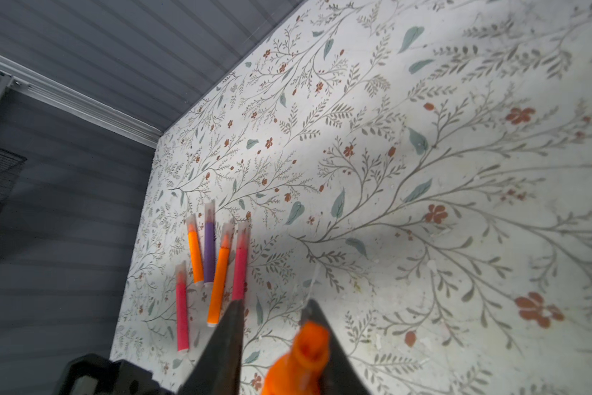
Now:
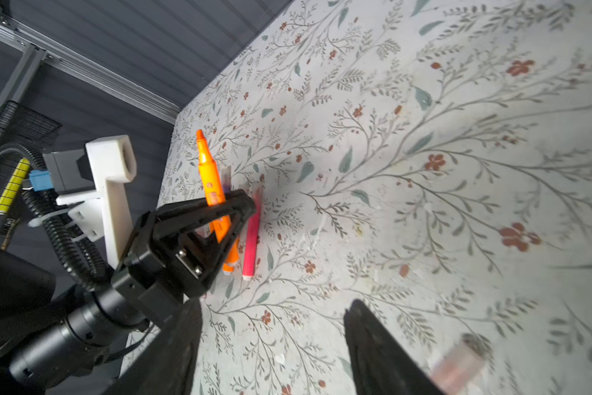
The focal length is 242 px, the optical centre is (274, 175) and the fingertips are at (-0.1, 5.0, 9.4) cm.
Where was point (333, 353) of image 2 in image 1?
out of view
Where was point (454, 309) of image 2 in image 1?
[471, 391]
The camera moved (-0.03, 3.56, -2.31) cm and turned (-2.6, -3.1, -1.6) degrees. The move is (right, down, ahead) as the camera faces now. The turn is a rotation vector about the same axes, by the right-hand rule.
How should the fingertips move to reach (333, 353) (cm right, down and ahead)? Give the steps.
Match in image 1: out of view, so can't triangulate
Depth by eye ≈ 23.2 cm
Right of the camera ≈ 5.8 cm
Down from the camera ≈ 16.1 cm
Offset = (right, down, depth) - fingertips = (5.8, 16.1, 23.2) - (-0.1, 5.0, 9.4) = (5.9, 11.1, 13.8) cm
Between the fingers? no
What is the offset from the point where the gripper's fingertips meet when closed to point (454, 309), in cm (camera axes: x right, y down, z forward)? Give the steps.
Match in image 1: (471, 391)
Lens distortion: small
Without the rotation = (471, 391) rotated by (2.6, 3.1, 1.6) degrees = (479, 387)
Disparity in y = 387 - 309 = 78 px
Pixels from centre = 387 - 175 = 212 px
Depth = (focal length · move down - pixels from centre · move ahead) / disparity = (242 · 3.56 - 212 · (-2.31)) / 78 = (861.52 - (-489.72)) / 78 = 1351.24 / 78 = 17.3 cm
Right of the camera ≈ 13.0 cm
Down from the camera ≈ 9.0 cm
Offset = (right, down, depth) - fingertips = (13.0, 9.0, 17.3) - (-0.1, 5.0, 9.4) = (13.1, 4.0, 7.9) cm
Between the fingers? no
